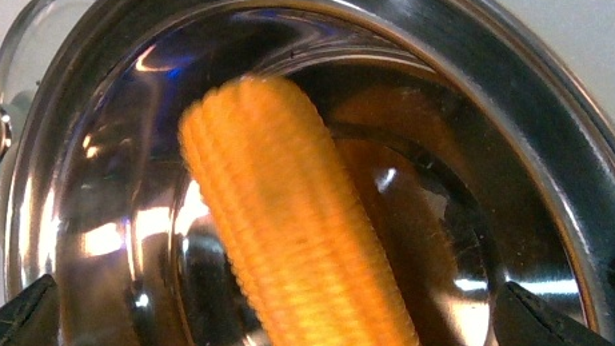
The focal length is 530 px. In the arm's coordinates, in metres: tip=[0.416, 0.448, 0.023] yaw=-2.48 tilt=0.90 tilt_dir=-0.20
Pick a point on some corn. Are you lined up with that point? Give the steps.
Corn: pixel (275, 290)
Spot straight below the gripper: (466, 270)
Gap right in the picture ≈ -0.048 m
Gap up in the picture ≈ -0.007 m
Picture right, in the arm's axes = (cos(yaw), sin(yaw)) = (cos(-2.48), sin(-2.48)) = (-0.789, -0.614)
Picture up, in the arm's axes = (-sin(yaw), cos(yaw)) = (0.614, -0.789)
Move = gap right × picture right + gap up × picture up = -0.048 × (-0.789, -0.614) + (-0.007) × (0.614, -0.789) = (0.034, 0.035) m
Target = tip + move = (0.416, 0.448) + (0.034, 0.035) = (0.450, 0.483) m
Distance to move = √(0.034² + 0.035²) = 0.049 m
Lined up (within 0.02 m)? 0.049 ≥ 0.02, so no
